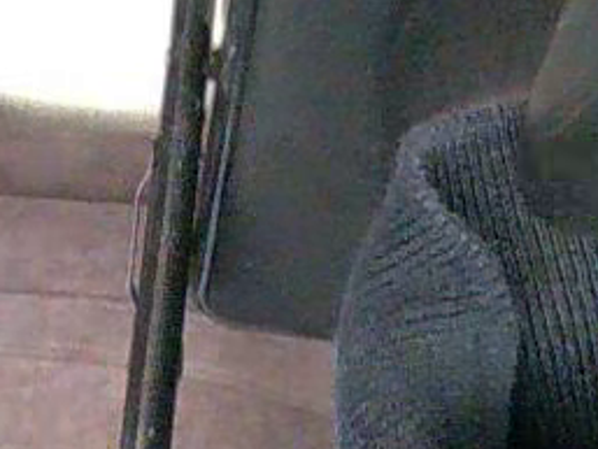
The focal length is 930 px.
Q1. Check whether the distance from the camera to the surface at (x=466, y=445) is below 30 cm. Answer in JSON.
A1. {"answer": true}

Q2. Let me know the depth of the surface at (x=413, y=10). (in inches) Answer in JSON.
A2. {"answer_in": 14.3}

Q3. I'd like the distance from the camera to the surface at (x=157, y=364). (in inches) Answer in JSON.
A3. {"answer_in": 13.5}

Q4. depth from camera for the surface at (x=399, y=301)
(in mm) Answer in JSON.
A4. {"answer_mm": 113}

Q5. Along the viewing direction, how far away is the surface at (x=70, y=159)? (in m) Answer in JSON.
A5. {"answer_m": 0.705}

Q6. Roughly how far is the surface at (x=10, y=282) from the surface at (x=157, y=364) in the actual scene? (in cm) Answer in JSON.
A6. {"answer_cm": 25.9}

